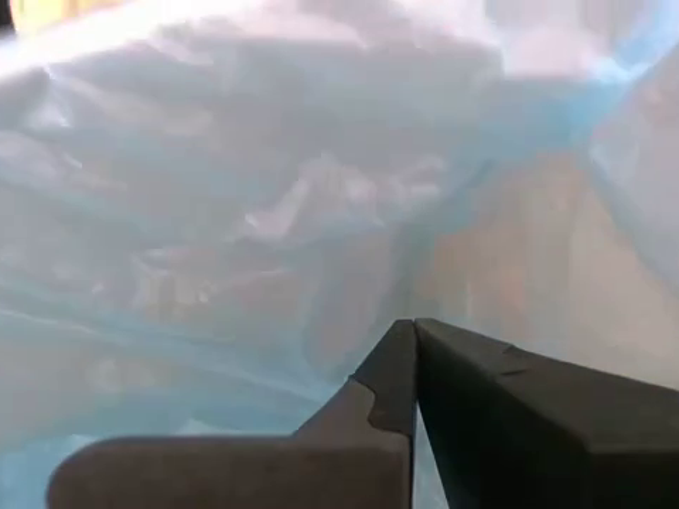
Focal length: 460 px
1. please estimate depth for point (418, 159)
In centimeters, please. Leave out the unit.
16.2
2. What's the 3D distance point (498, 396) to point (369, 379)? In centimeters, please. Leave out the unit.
2.0
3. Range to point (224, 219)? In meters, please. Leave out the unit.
0.152
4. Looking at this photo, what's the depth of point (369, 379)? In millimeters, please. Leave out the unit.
74
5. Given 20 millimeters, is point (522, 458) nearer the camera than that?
No.
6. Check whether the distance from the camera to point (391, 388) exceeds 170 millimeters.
No.
